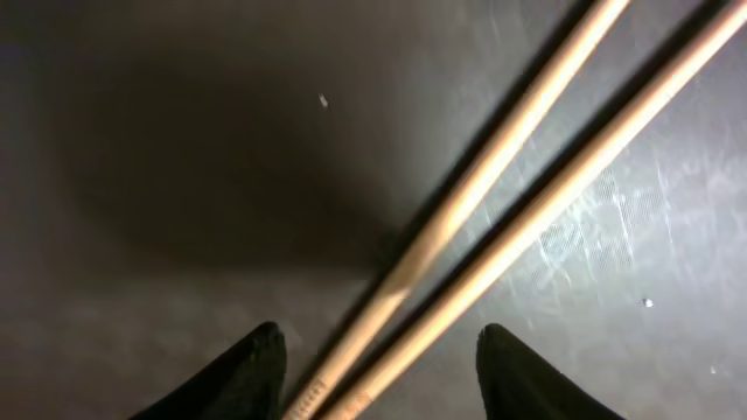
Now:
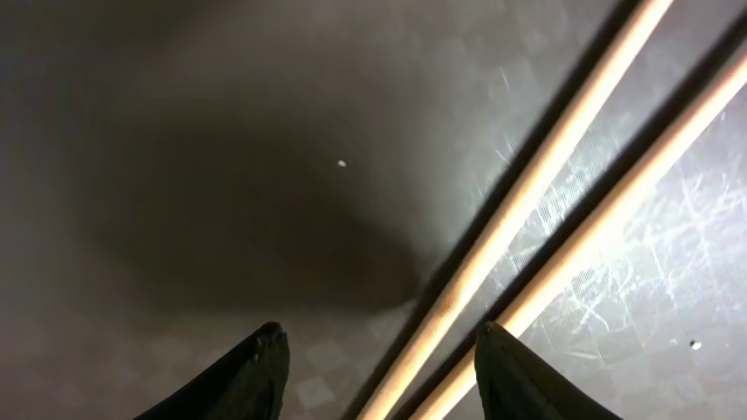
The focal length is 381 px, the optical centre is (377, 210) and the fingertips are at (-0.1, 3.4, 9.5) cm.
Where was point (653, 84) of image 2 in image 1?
[637, 40]
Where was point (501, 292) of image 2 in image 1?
[472, 242]
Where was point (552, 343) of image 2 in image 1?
[517, 297]
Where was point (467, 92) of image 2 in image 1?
[455, 38]
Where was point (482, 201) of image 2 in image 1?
[461, 147]
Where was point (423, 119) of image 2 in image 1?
[408, 60]
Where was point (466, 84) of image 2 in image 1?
[454, 29]
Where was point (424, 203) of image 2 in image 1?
[402, 147]
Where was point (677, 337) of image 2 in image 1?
[632, 295]
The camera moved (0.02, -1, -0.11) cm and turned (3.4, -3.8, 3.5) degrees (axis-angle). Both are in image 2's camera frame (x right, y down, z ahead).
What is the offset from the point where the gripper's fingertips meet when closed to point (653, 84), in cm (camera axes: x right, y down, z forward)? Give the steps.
In image 1: (637, 40)
Lens distortion: small
Corrected for the turn = (637, 40) rotated by (-3.4, 3.8, -3.5) degrees = (658, 43)
Shift in y = 43 - 84 = -41 px
Pixels from centre = 43 - 210 = -167 px
Depth = (focal length * move down - pixels from centre * move ahead) / shift = (381 * (-1) - (-167) * (-0.11)) / (-41) = (-381 - 18.37) / (-41) = -399.37 / (-41) = 9.7 cm
Right of the camera: about 7.2 cm
Down from the camera: about -3.3 cm
Offset = (right, down, depth) - fingertips = (7.2, -3.3, 9.7) - (-0.1, 3.4, 9.5) = (7.3, -6.7, 0.2) cm
Between the fingers? no
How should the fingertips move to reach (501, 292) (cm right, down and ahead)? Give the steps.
In image 1: (472, 242)
Lens distortion: small
Corrected for the turn = (472, 242) rotated by (-3.4, 3.8, -3.5) degrees = (503, 259)
Shift in y = 259 - 292 = -33 px
Pixels from centre = 259 - 210 = 49 px
Depth = (focal length * move down - pixels from centre * move ahead) / shift = (381 * (-1) - 49 * (-0.11)) / (-33) = (-381 - (-5.39)) / (-33) = -375.61 / (-33) = 11.4 cm
Right of the camera = (x - centre x) * depth / focal length = (501 - 377) * 11.4 / 381 = 3.7 cm
Down from the camera = (y - centre y) * depth / focal length = (292 - 210) * 11.4 / 381 = 2.5 cm
Offset = (right, down, depth) - fingertips = (3.7, 2.5, 11.4) - (-0.1, 3.4, 9.5) = (3.8, -0.9, 1.9) cm
Between the fingers? no
